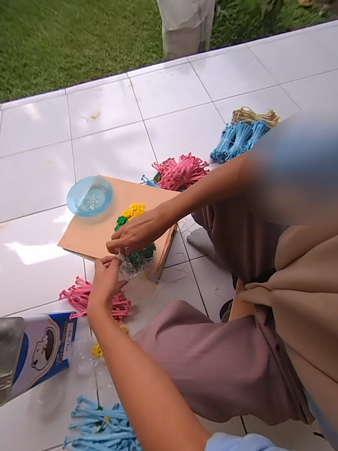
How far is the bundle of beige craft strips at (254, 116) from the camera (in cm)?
90.0
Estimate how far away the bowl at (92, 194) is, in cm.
53.9
